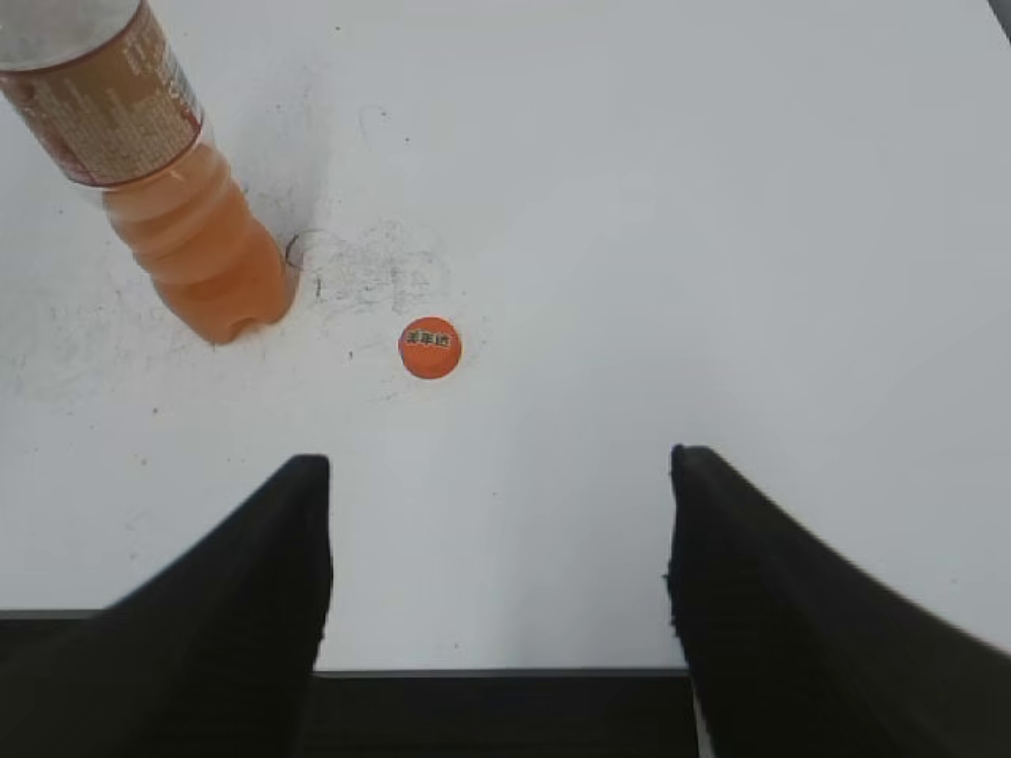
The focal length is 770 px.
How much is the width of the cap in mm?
30 mm
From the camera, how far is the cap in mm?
365 mm
